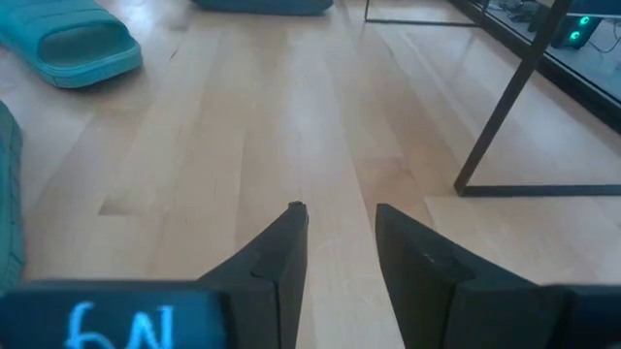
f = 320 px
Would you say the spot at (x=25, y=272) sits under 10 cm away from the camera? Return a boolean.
false
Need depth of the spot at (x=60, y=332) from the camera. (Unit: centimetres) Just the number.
3.7
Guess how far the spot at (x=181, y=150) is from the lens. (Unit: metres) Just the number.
0.271
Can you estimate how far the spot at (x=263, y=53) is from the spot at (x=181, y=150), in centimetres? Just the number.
20.8
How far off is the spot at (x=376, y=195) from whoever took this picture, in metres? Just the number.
0.248
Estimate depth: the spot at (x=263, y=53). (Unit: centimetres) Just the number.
41.7
